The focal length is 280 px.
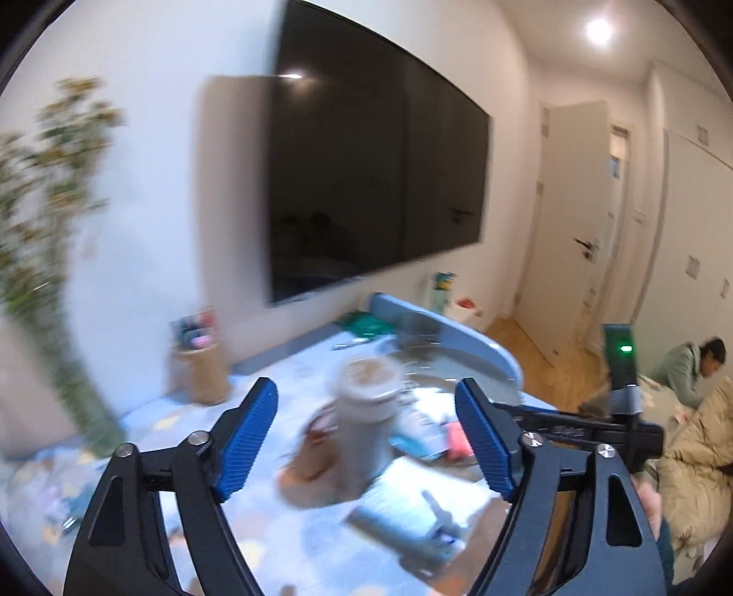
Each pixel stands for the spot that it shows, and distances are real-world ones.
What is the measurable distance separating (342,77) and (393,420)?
0.551 m

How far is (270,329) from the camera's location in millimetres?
606

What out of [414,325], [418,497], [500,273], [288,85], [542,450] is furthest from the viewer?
[500,273]

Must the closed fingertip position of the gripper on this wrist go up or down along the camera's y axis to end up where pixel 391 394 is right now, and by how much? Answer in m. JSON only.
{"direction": "down", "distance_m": 0.044}

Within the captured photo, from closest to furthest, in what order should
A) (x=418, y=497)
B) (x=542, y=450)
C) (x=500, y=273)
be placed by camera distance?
(x=542, y=450) < (x=418, y=497) < (x=500, y=273)

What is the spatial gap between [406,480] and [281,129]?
0.514m

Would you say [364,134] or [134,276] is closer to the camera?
[134,276]

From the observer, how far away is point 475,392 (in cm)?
10.5

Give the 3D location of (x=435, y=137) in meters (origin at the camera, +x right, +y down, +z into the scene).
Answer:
(0.197, -0.459, 0.652)

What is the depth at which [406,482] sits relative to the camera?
28.1 centimetres

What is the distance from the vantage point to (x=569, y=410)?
148.6cm

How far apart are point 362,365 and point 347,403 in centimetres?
4.3

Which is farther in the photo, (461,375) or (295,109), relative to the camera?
(461,375)

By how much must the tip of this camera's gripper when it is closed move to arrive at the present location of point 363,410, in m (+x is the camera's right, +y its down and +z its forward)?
(0.001, 0.058, 0.109)

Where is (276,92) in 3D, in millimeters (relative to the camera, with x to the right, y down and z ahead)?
(-133, -325, 324)

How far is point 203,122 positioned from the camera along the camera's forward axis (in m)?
0.332

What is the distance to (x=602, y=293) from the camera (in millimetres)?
2013

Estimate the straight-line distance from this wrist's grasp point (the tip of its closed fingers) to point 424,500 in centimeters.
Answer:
23.9

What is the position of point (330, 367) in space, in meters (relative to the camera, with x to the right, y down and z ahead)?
(-0.069, 0.129, 0.574)

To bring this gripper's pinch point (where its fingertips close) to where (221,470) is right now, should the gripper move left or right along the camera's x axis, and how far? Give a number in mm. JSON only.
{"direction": "left", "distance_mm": 42}

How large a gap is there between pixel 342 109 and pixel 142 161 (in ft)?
1.165

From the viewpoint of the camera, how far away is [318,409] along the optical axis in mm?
464

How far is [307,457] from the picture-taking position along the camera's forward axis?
0.324 metres

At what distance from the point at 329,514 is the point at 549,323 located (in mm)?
2446

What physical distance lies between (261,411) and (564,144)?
8.567 ft

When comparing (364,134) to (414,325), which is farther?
(414,325)

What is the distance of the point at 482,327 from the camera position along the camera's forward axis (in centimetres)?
224.9
